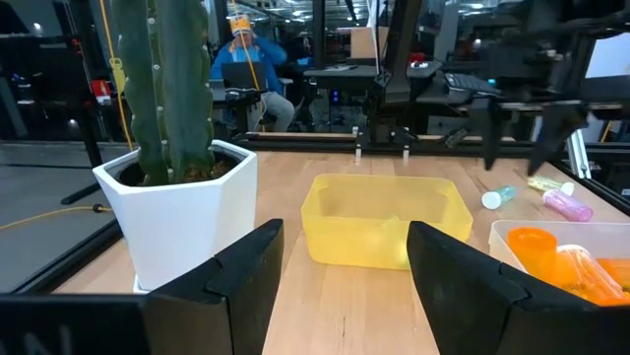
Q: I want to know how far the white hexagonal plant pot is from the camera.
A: 27.0 cm from the camera.
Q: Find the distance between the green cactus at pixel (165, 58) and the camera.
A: 23.6 cm, roughly.
